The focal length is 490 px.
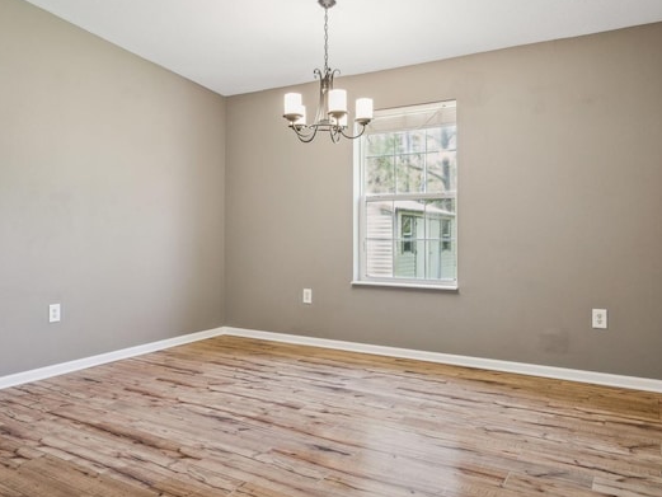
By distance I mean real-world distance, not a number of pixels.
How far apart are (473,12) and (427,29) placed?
339 mm

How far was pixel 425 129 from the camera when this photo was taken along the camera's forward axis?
3982 mm

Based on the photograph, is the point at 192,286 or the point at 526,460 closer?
the point at 526,460

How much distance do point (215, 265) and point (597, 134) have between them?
10.9 ft

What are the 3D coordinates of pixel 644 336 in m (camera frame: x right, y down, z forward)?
(2.01, 0.56, 3.21)

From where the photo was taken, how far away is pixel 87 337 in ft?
11.3

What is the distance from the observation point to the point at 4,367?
9.61 feet

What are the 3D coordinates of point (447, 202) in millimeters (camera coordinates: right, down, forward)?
(925, -365, 3907)

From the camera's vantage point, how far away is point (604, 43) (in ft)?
10.9

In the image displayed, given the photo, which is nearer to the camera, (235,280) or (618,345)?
(618,345)

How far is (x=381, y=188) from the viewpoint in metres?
4.18

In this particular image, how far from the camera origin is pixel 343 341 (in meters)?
4.21

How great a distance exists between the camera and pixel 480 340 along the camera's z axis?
12.1 feet

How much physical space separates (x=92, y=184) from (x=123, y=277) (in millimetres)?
747

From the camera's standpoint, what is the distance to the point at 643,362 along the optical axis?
3.21 metres

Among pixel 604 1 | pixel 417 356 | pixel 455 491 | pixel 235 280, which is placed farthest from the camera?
pixel 235 280

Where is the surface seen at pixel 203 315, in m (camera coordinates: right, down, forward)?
(-1.20, 0.63, 4.54)

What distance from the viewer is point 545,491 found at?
1.83m

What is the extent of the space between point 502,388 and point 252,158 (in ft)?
9.67

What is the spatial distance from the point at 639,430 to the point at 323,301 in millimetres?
2466

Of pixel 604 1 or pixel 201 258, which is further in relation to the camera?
pixel 201 258

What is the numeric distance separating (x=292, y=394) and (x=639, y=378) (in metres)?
2.23

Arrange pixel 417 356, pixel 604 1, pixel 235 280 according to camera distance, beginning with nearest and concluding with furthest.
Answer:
1. pixel 604 1
2. pixel 417 356
3. pixel 235 280
